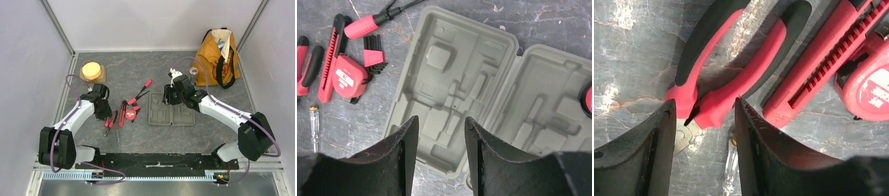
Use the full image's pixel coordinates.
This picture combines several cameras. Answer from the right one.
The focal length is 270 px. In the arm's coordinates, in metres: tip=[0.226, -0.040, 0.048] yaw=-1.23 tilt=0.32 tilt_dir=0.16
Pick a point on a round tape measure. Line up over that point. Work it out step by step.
Round tape measure: pixel (886, 85)
Where the gripper would land: (701, 70)
Gap right in the picture ≈ 0.121 m
Gap up in the picture ≈ -0.003 m
Picture right, in the arm's axes = (cos(yaw), sin(yaw)) = (cos(-1.23), sin(-1.23)) = (0.334, -0.942)
Picture up, in the arm's axes = (-sin(yaw), cos(yaw)) = (0.942, 0.334)
Move = gap right × picture right + gap up × picture up = 0.121 × (0.334, -0.942) + (-0.003) × (0.942, 0.334) = (0.038, -0.115) m
Target = tip + move = (0.226, -0.040) + (0.038, -0.115) = (0.264, -0.155) m
Distance to move = √(0.038² + (-0.115)²) = 0.121 m
Lined up to begin with (within 0.02 m)? 0.121 ≥ 0.02, so no
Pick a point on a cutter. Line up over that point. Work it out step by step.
Cutter: pixel (840, 45)
Where the gripper would land: (701, 70)
Gap right in the picture ≈ 0.089 m
Gap up in the picture ≈ 0.023 m
Picture right, in the arm's axes = (cos(yaw), sin(yaw)) = (cos(-1.23), sin(-1.23)) = (0.334, -0.942)
Picture up, in the arm's axes = (-sin(yaw), cos(yaw)) = (0.942, 0.334)
Move = gap right × picture right + gap up × picture up = 0.089 × (0.334, -0.942) + 0.023 × (0.942, 0.334) = (0.051, -0.076) m
Target = tip + move = (0.226, -0.040) + (0.051, -0.076) = (0.277, -0.116) m
Distance to move = √(0.051² + (-0.076)²) = 0.092 m
Lined up to begin with (within 0.02 m)? 0.092 ≥ 0.02, so no
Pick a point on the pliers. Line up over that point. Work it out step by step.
Pliers: pixel (758, 61)
Where the gripper would land: (701, 70)
Gap right in the picture ≈ 0.035 m
Gap up in the picture ≈ 0.013 m
Picture right, in the arm's axes = (cos(yaw), sin(yaw)) = (cos(-1.23), sin(-1.23)) = (0.334, -0.942)
Picture up, in the arm's axes = (-sin(yaw), cos(yaw)) = (0.942, 0.334)
Move = gap right × picture right + gap up × picture up = 0.035 × (0.334, -0.942) + 0.013 × (0.942, 0.334) = (0.024, -0.029) m
Target = tip + move = (0.226, -0.040) + (0.024, -0.029) = (0.250, -0.069) m
Distance to move = √(0.024² + (-0.029)²) = 0.038 m
Lined up to begin with (within 0.02 m)? 0.038 ≥ 0.02, so no
